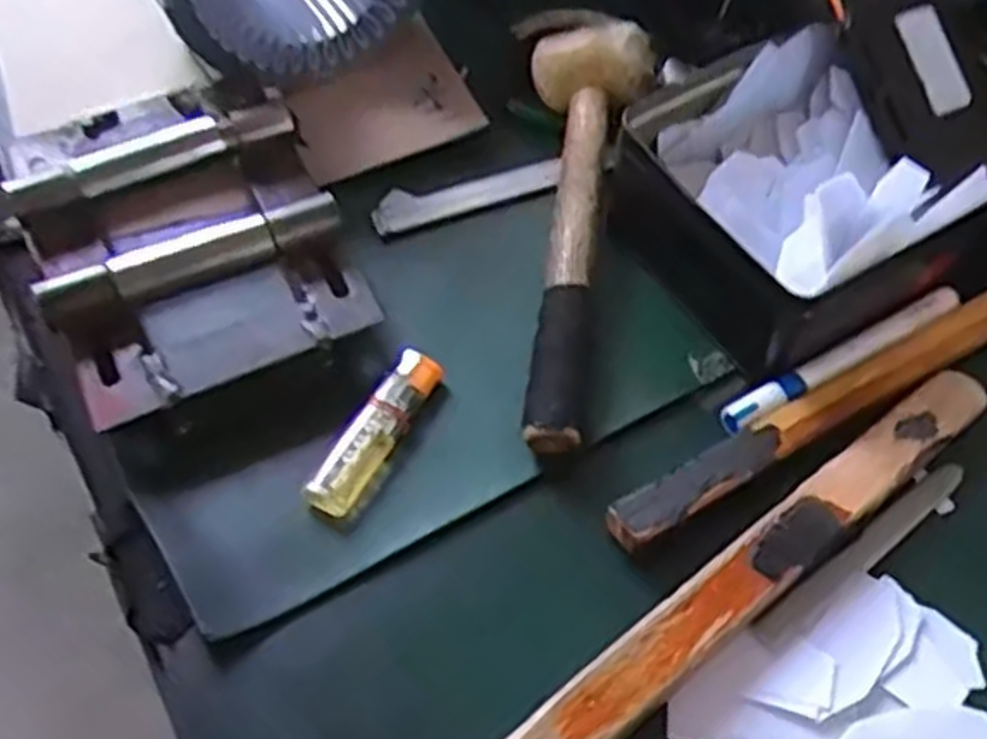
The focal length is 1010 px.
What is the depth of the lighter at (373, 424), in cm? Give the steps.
Edges: (432, 359), (320, 516)
Actual span parallel to the image plane ≈ 8.7 cm
Span in the image = sqrt((432 - 320)^2 + (516 - 359)^2) = 193 px
Distance = focal length * actual span / span in the image = 1010 * 8.7 / 193 = 45.5 cm
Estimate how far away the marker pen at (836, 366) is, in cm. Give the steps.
Edges: (720, 424), (958, 294)
Actual span parallel to the image plane ≈ 13.0 cm
Span in the image = sqrt((958 - 720)^2 + (424 - 294)^2) = 271 px
Distance = focal length * actual span / span in the image = 1010 * 13.0 / 271 = 48.5 cm
